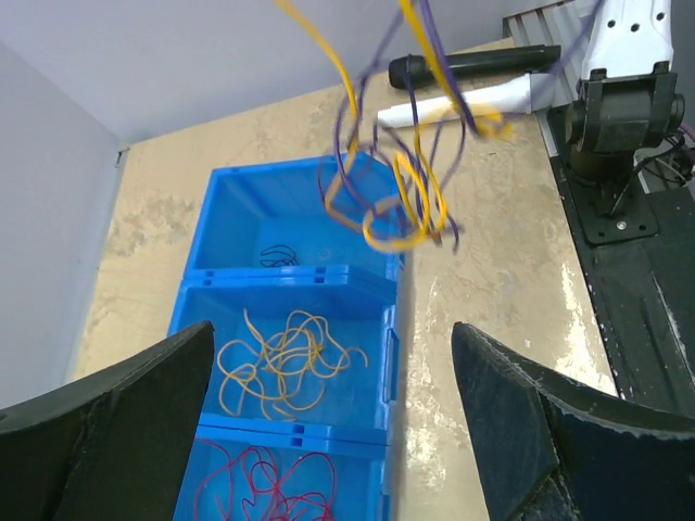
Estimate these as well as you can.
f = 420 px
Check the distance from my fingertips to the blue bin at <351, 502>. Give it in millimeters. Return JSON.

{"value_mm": 360}

